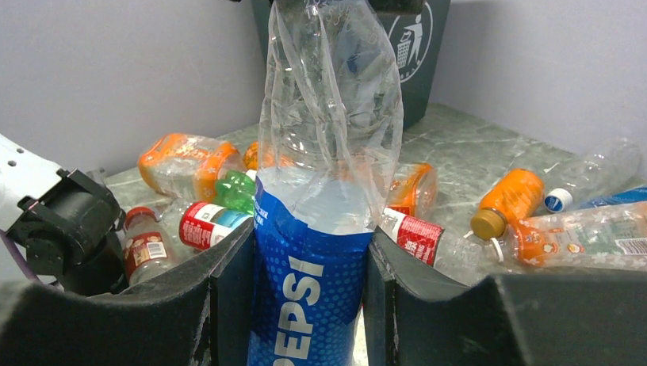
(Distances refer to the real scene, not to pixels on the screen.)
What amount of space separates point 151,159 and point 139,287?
1.734 feet

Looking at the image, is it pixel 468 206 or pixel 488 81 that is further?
pixel 488 81

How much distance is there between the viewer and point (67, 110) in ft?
1.836

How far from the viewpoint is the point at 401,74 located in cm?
58.6

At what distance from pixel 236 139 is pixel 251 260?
2.087 ft

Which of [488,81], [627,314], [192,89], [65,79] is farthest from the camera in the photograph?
[488,81]

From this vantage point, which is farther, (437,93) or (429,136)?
(437,93)

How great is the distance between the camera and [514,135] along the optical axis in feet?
2.256

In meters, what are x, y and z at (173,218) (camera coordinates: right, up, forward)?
(-0.226, -0.053, 0.517)

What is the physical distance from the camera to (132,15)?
553 millimetres

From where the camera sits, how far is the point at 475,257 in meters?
0.378

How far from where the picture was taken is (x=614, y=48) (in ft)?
1.748

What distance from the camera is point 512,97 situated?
2.251ft

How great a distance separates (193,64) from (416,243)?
52.6 centimetres

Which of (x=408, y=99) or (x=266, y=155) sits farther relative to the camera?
(x=408, y=99)

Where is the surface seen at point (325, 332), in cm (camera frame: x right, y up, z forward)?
(0.1, -5.1, 11.6)

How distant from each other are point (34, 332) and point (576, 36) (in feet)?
2.441

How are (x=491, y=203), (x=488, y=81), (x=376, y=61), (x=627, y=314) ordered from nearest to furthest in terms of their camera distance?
(x=627, y=314) < (x=376, y=61) < (x=491, y=203) < (x=488, y=81)

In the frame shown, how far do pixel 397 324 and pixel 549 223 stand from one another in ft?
1.388

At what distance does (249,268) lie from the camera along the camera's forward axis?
118mm

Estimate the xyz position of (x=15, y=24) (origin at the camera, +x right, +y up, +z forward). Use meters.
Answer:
(-0.425, 0.219, 0.475)

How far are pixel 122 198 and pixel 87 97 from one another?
0.177m

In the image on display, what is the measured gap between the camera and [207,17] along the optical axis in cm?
62.7
